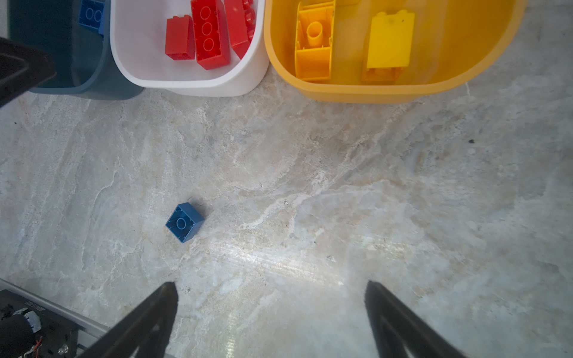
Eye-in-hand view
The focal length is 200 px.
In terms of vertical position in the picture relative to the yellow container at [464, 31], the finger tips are further down.
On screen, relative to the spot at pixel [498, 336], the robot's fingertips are higher.
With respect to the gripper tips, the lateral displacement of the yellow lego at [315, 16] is 3.9 cm to the right.
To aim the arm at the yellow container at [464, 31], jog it 15.5 cm to the right and 11.3 cm up.
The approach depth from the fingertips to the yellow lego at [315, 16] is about 15.2 cm.
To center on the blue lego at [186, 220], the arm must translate left.
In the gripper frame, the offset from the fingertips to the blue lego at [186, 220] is 10.1 cm to the left, 6.3 cm down and 13.4 cm forward.
